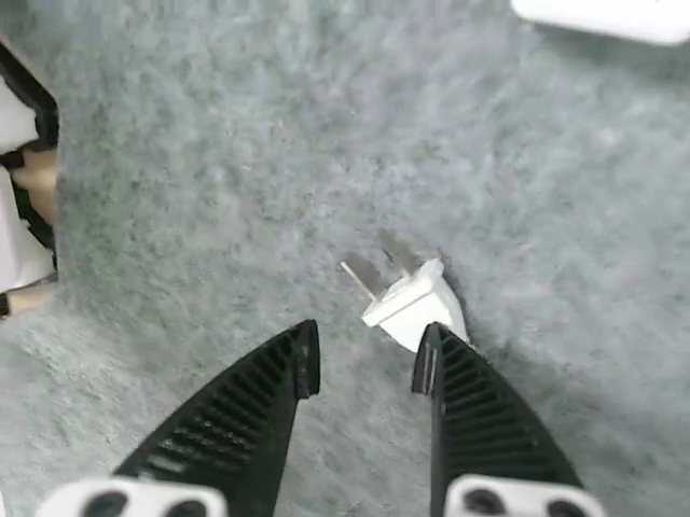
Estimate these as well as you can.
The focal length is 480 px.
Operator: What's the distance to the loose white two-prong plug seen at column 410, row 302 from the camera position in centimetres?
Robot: 12.6
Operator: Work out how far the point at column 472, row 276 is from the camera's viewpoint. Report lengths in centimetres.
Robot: 12.6
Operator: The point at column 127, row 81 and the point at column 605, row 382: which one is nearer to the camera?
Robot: point at column 605, row 382
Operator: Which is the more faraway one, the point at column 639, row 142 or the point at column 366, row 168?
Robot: point at column 366, row 168
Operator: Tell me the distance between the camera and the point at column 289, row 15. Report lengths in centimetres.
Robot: 11.8
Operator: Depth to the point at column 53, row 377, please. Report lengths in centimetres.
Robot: 22.2
